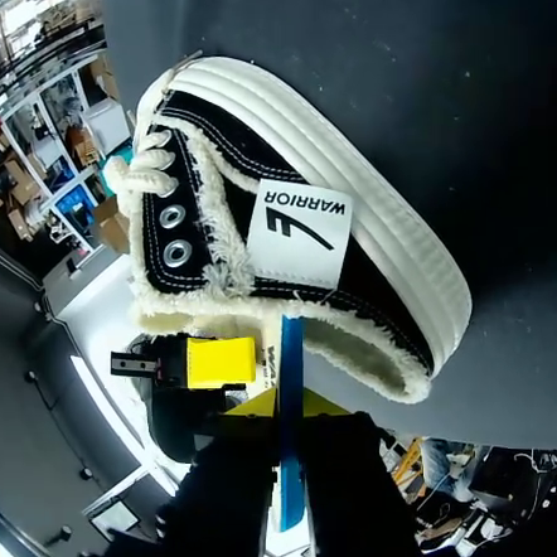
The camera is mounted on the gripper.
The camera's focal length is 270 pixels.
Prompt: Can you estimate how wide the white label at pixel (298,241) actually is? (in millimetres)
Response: 33 mm

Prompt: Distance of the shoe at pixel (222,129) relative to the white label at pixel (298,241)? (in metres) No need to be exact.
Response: 0.07 m

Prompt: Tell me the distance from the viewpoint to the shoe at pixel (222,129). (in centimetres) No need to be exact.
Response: 10 cm

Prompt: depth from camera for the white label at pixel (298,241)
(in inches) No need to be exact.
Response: 3 in

